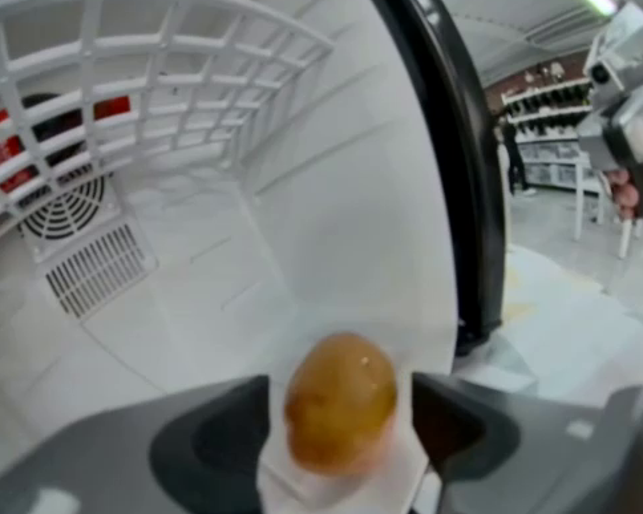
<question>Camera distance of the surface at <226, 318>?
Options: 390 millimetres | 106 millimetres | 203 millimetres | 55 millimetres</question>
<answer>203 millimetres</answer>
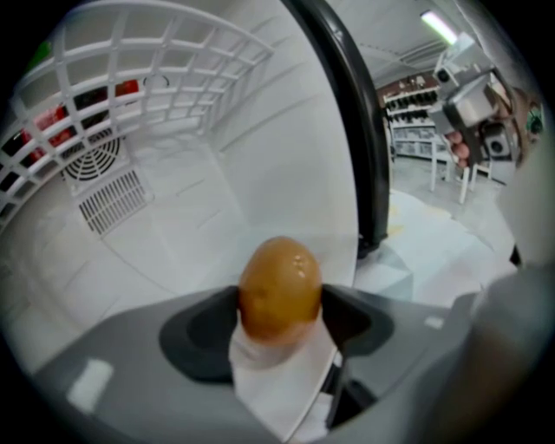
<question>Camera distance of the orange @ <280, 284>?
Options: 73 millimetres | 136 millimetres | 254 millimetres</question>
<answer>73 millimetres</answer>
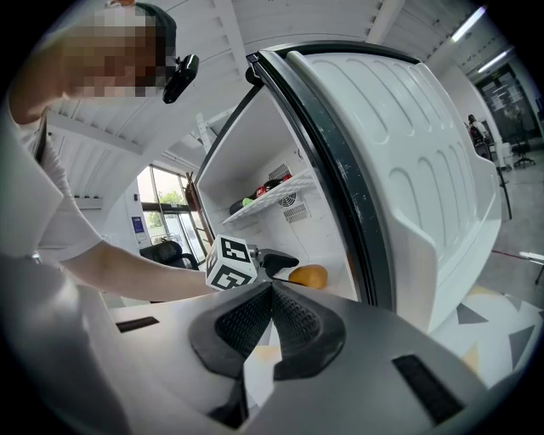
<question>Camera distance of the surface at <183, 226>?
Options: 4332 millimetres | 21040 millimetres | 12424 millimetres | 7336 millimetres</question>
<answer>4332 millimetres</answer>
